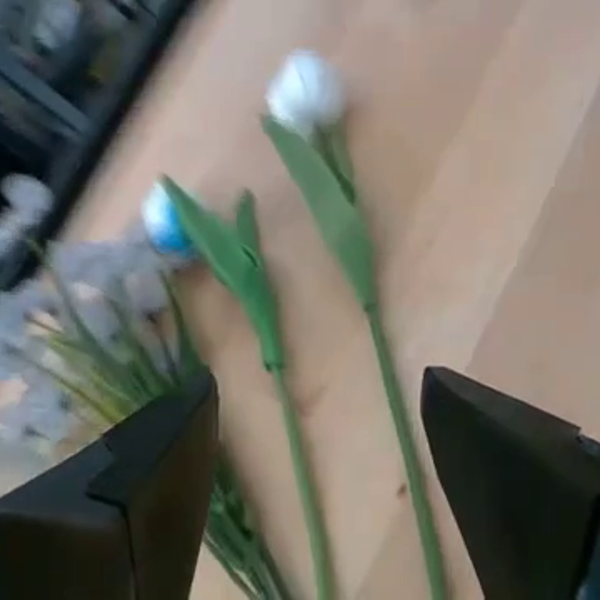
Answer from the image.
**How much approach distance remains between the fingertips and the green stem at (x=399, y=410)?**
7.8 centimetres

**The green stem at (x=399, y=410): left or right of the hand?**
right

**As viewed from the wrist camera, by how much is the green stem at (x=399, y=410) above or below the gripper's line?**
down by 5.0 centimetres

